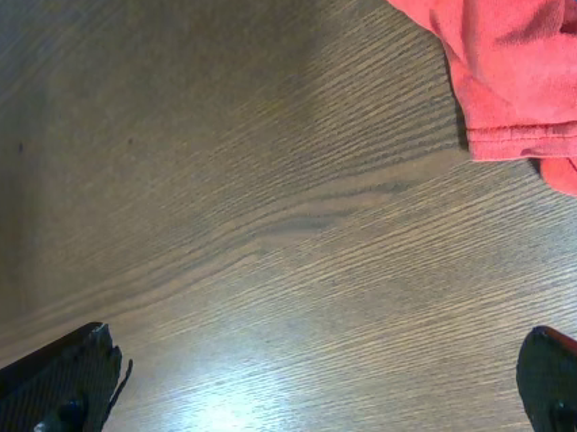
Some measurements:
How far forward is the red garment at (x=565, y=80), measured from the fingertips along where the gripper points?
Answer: 105mm.
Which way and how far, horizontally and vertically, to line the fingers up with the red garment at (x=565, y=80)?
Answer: Right by 99mm, then up by 37mm.
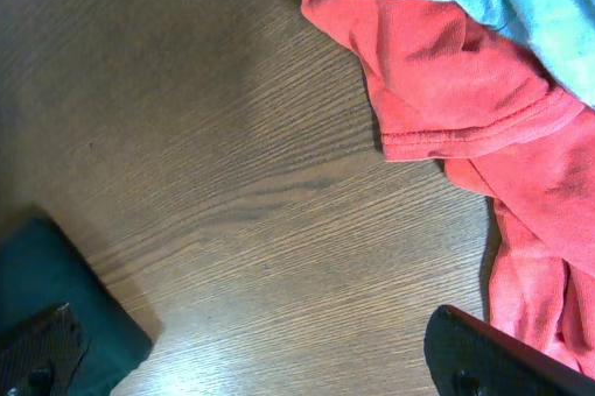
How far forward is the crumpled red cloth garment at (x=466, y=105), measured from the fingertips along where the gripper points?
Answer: 105mm.
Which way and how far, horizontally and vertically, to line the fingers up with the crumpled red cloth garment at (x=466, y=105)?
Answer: Right by 100mm, then up by 32mm.
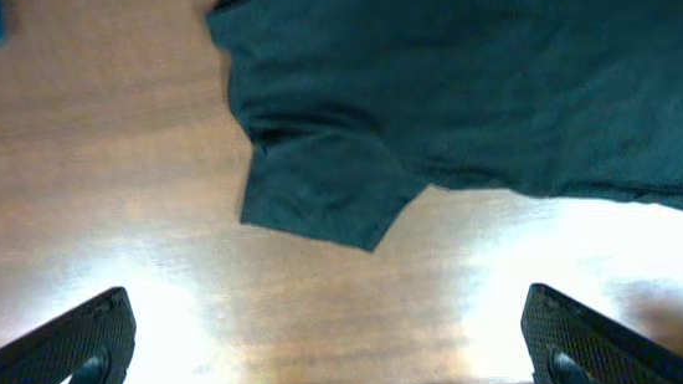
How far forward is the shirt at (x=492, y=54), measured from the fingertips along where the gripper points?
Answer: 263mm.
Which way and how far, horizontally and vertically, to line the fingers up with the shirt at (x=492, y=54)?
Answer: Right by 131mm, then up by 9mm.
